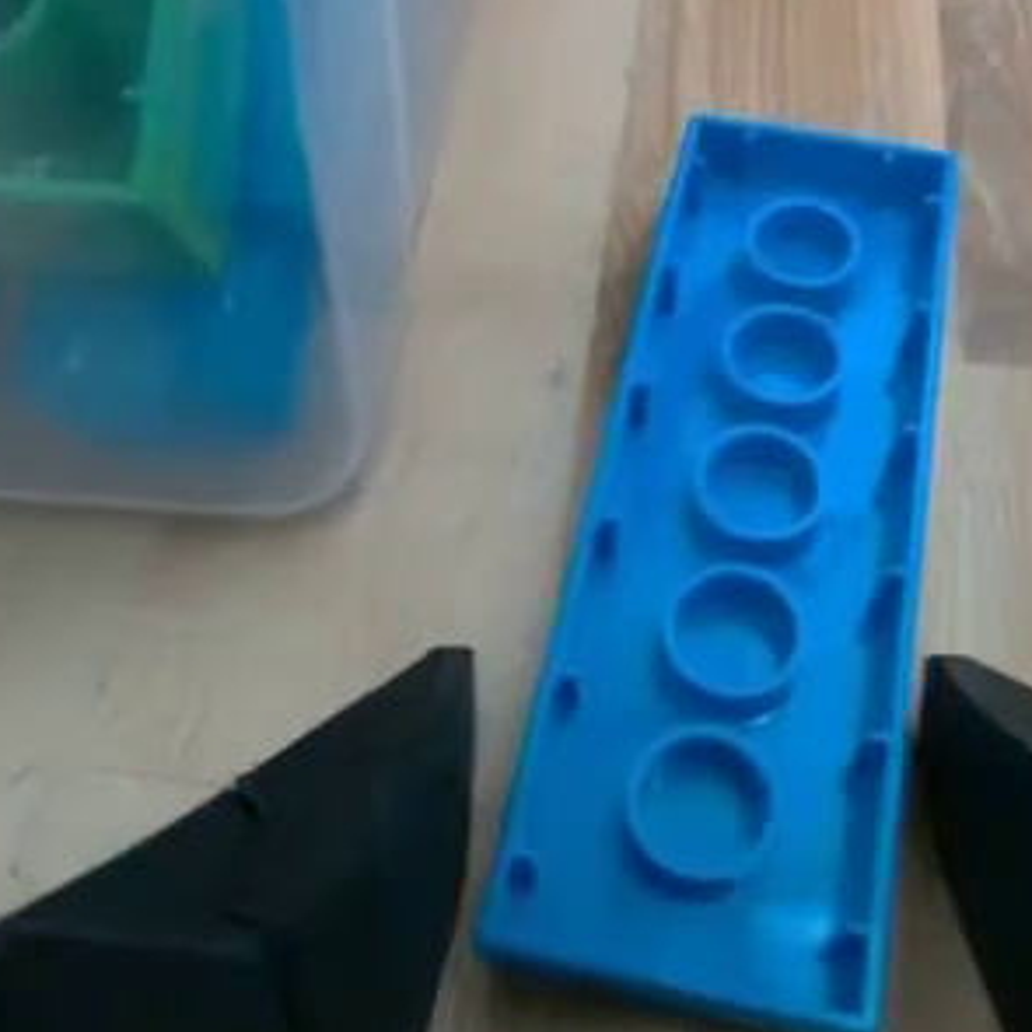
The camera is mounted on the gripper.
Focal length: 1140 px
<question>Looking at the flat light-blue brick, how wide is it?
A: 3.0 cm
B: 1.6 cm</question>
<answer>A</answer>
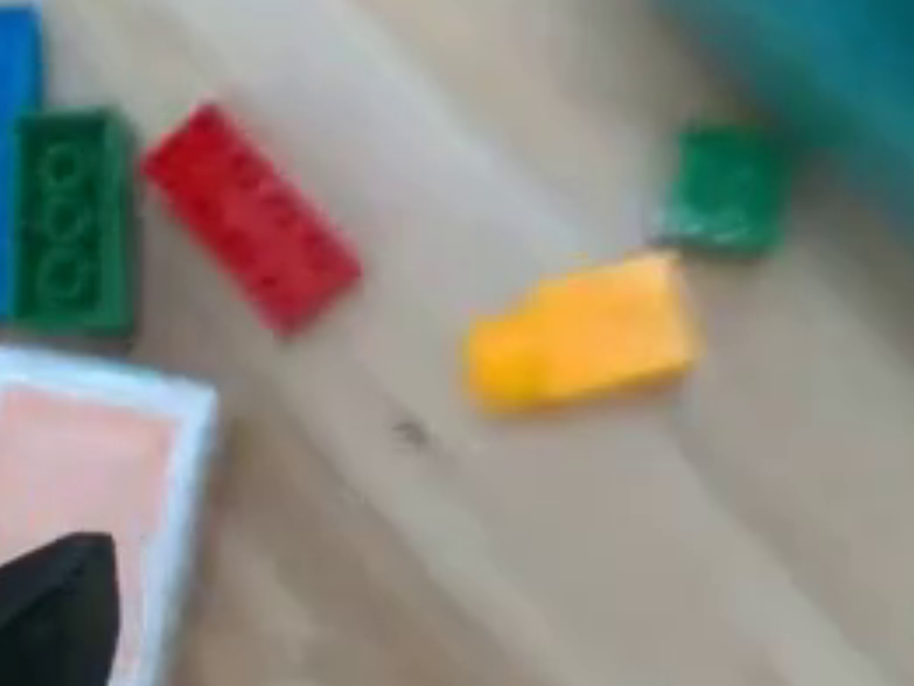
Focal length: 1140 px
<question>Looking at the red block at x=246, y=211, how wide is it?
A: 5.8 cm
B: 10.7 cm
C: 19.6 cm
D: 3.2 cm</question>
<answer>D</answer>
